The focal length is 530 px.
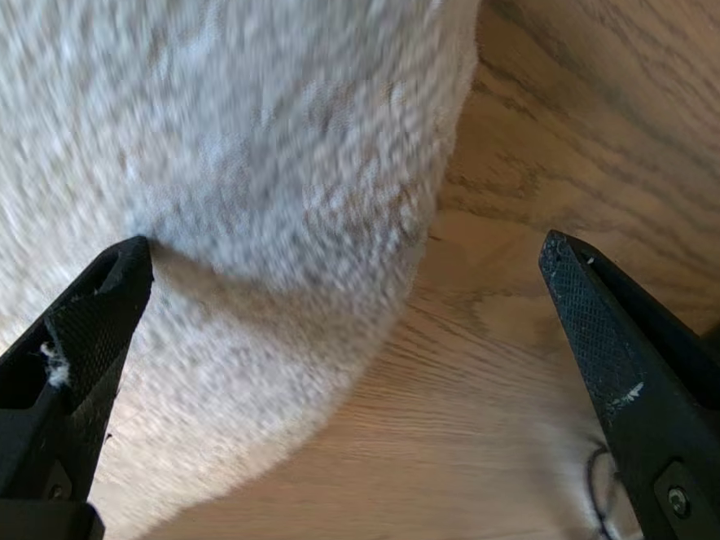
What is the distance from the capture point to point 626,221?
0.281 metres

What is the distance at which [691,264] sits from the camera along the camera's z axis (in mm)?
340

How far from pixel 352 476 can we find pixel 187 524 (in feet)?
0.391

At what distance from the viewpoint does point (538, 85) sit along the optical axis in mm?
196

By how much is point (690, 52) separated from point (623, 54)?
0.033 m

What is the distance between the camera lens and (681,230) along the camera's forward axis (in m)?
0.307

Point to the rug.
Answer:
[107, 138]

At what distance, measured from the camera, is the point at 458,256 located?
249mm

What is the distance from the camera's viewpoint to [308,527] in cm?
42.8

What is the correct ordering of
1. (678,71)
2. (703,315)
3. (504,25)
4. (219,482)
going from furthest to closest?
1. (703,315)
2. (219,482)
3. (678,71)
4. (504,25)

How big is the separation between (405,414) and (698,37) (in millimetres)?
242

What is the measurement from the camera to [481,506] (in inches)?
21.83

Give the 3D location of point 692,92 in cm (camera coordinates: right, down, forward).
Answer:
(13.5, -7.2, 23.1)

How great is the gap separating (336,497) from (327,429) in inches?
4.57

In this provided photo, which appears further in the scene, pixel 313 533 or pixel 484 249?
pixel 313 533

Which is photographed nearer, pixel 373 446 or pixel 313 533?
pixel 373 446

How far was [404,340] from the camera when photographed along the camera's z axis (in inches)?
11.05

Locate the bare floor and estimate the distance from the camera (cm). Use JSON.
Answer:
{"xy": [595, 98], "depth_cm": 21.2}

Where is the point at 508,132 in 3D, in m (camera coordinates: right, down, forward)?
(0.055, -0.051, 0.206)
